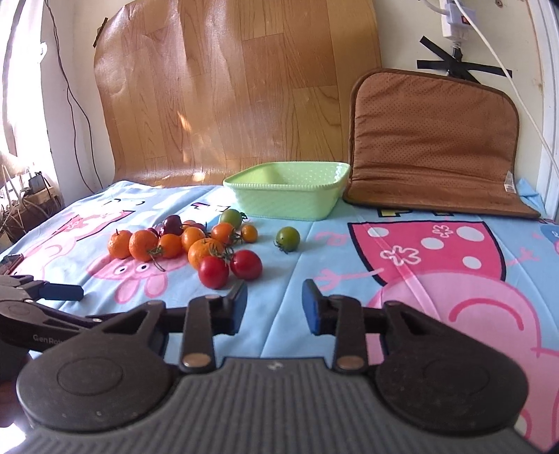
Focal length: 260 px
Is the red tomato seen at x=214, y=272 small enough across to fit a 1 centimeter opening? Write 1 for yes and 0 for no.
0
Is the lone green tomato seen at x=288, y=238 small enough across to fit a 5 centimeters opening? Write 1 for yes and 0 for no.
1
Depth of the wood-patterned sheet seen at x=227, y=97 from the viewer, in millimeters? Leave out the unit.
508
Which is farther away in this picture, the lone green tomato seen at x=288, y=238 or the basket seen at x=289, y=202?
basket
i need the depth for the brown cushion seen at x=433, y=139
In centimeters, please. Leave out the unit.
41.2
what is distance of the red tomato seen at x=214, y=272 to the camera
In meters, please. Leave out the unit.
0.228
